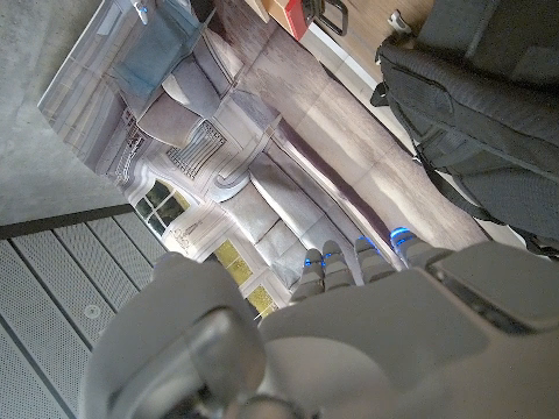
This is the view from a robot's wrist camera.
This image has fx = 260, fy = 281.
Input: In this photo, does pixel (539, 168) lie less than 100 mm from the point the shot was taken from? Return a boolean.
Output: false
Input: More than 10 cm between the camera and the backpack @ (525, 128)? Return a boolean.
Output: true
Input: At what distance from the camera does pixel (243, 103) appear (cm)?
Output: about 85.8 cm
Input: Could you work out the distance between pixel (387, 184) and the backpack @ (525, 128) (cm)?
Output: about 60.7 cm
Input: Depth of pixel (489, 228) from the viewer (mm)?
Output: about 658 mm
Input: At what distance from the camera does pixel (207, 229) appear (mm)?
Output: about 966 mm
